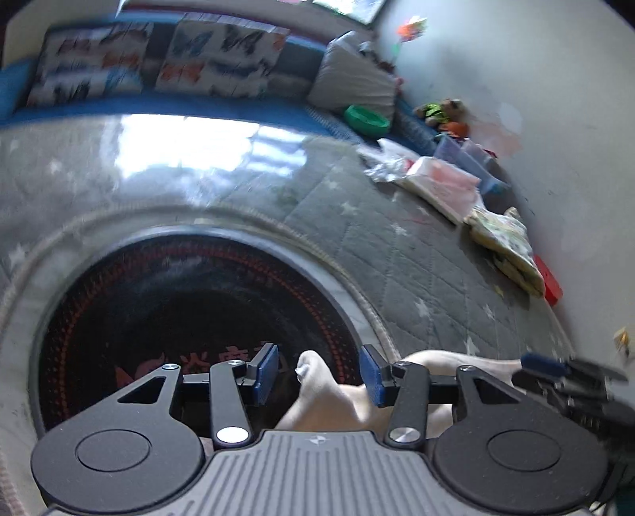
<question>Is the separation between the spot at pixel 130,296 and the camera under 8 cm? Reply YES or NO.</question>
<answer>NO</answer>
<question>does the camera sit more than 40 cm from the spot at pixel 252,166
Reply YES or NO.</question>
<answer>NO</answer>
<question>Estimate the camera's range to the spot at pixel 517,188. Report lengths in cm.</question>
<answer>137 cm</answer>
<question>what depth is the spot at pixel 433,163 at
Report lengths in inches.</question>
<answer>18 in</answer>
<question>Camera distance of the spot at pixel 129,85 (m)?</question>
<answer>0.92 m</answer>
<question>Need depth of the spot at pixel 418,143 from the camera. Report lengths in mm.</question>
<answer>1652 mm</answer>
